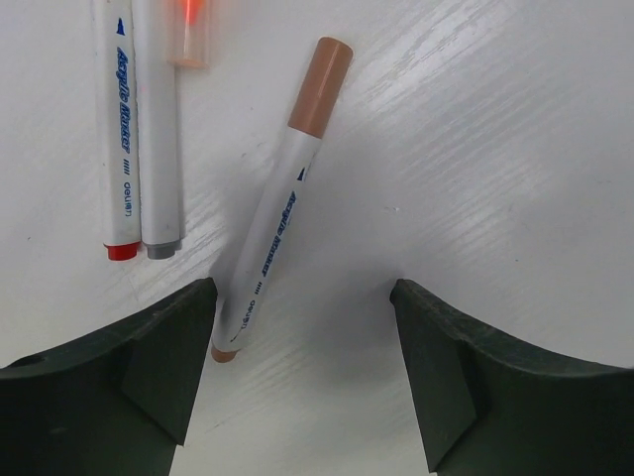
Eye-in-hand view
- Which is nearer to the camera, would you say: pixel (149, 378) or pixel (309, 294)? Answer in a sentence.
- Pretty sure it's pixel (149, 378).
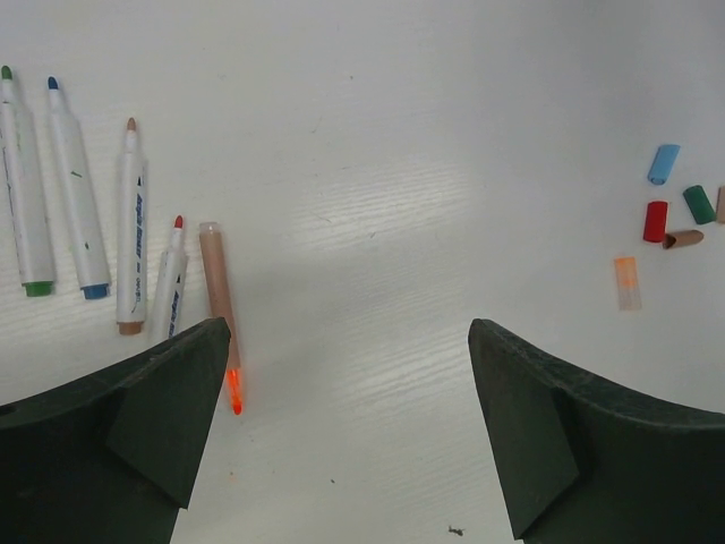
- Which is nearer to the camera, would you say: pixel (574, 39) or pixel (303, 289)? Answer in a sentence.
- Pretty sure it's pixel (303, 289).
